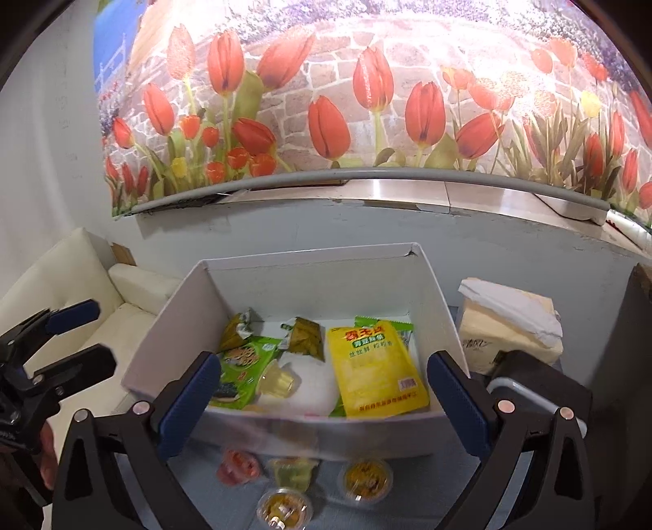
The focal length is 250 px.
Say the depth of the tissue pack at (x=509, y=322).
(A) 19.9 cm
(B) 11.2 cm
(A)
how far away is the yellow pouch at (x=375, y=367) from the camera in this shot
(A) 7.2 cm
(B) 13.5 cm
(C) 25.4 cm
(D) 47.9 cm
(C)
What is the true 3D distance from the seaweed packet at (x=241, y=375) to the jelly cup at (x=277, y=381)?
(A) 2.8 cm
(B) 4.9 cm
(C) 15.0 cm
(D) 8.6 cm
(B)
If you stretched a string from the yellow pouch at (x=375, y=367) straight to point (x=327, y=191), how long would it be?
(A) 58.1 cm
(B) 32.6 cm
(B)
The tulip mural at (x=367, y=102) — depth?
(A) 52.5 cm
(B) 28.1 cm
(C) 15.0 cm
(B)
